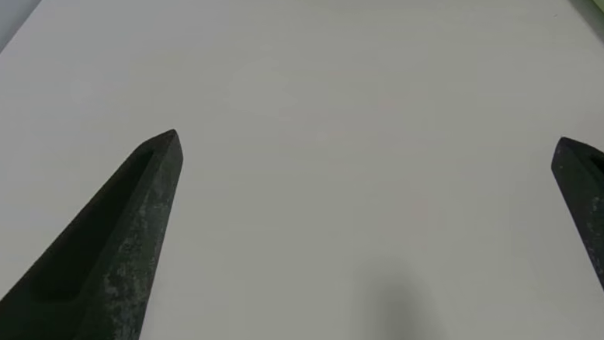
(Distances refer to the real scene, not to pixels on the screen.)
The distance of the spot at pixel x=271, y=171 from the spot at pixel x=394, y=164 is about 6 centimeters.
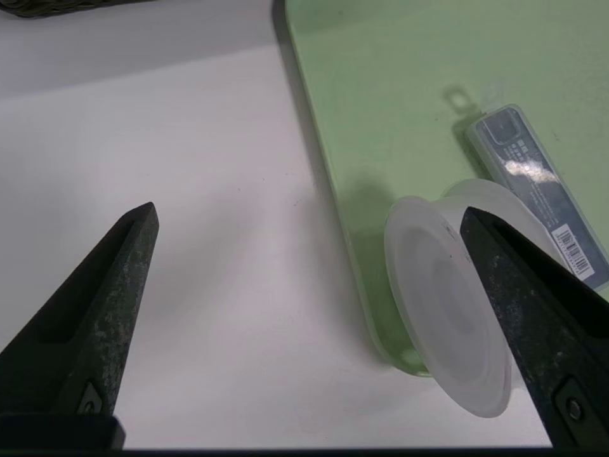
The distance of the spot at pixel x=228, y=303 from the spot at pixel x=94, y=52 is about 18 centimeters.
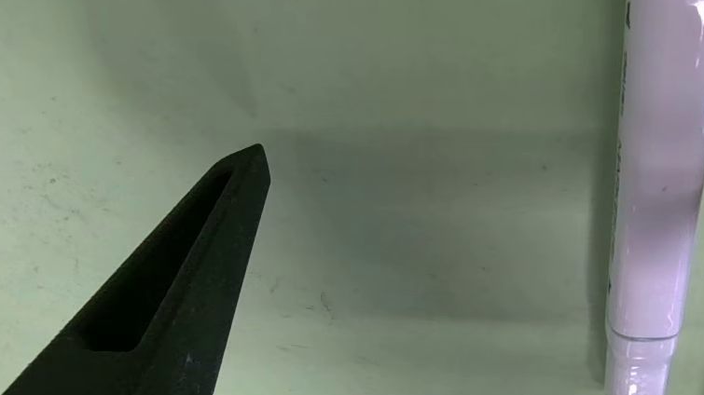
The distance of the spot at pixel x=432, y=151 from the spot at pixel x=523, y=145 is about 2 centimeters.
